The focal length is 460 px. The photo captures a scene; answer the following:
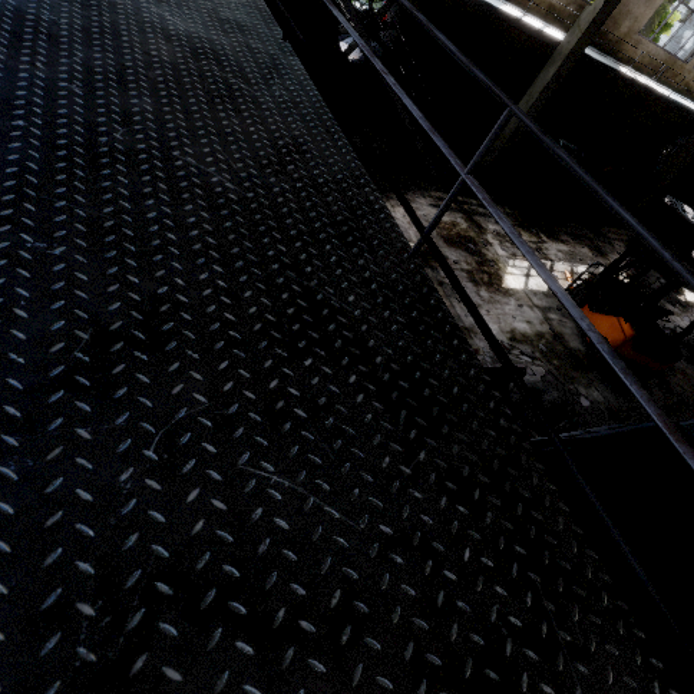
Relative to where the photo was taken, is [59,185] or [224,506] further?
[59,185]

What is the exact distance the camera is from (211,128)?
1.91 meters

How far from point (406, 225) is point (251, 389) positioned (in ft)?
33.3

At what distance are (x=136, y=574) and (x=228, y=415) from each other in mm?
380

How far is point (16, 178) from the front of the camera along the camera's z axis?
50.5 inches

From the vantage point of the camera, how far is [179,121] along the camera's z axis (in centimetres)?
184

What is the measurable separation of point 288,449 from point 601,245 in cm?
1724

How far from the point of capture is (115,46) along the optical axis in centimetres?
200

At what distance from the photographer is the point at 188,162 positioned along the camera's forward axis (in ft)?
5.52

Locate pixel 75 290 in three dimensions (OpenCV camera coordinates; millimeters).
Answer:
(-692, -146, 1140)

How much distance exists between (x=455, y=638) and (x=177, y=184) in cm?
156

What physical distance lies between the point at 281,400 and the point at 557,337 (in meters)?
10.4

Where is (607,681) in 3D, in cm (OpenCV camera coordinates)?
(60, 77, 111)

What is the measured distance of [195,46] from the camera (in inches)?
92.8

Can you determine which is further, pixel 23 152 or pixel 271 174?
pixel 271 174

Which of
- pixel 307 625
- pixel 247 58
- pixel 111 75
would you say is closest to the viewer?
pixel 307 625

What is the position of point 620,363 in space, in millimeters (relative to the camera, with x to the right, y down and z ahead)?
(716, 40, 1231)

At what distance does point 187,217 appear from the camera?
4.89 ft

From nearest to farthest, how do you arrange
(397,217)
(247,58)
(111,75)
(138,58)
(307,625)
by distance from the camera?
(307,625) < (111,75) < (138,58) < (247,58) < (397,217)

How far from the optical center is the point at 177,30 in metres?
2.39

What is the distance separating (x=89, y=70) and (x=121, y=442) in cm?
166

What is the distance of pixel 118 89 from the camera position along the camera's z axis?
1791 mm
